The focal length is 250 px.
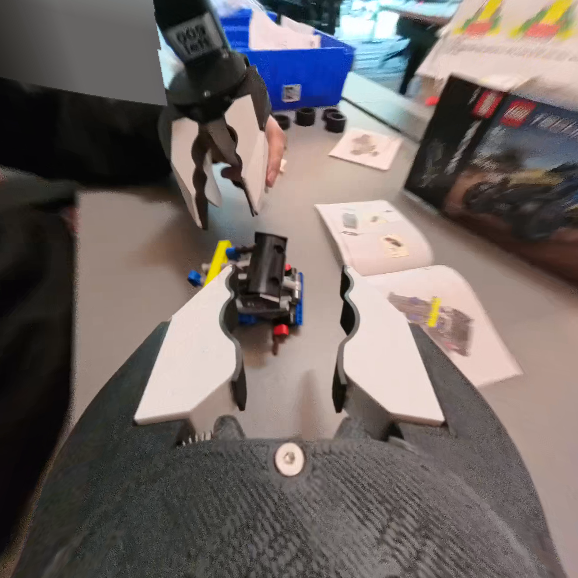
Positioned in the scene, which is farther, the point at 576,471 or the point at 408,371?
the point at 576,471

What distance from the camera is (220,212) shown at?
32.8cm

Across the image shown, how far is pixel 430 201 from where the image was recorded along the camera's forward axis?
1.139ft

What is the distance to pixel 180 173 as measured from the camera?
0.193 m

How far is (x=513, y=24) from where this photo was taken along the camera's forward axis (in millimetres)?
320

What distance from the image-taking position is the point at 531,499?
4.7cm

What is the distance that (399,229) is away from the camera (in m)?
0.298

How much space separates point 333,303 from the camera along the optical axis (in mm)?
248

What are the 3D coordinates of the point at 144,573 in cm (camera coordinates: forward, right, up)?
(3.7, -2.2, -4.3)

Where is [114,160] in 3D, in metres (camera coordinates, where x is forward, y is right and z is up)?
(0.326, -0.231, 0.170)

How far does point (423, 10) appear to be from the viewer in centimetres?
157.5

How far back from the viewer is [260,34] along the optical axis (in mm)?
581

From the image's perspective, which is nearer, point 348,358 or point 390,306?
point 348,358

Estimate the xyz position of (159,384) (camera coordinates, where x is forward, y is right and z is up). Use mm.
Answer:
(68, -36, -27)

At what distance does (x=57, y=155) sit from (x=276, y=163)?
0.982 feet

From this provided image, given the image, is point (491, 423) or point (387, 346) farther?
point (387, 346)

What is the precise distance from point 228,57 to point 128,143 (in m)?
0.186

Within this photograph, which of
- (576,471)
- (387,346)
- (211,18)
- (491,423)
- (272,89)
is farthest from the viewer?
(272,89)

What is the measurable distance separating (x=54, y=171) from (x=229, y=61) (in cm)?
29.5

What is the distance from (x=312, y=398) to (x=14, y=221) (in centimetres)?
34.6

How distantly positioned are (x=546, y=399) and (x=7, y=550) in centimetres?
42.6

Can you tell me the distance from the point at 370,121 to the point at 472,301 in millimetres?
491

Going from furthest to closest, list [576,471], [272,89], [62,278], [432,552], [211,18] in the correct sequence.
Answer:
1. [272,89]
2. [62,278]
3. [211,18]
4. [576,471]
5. [432,552]
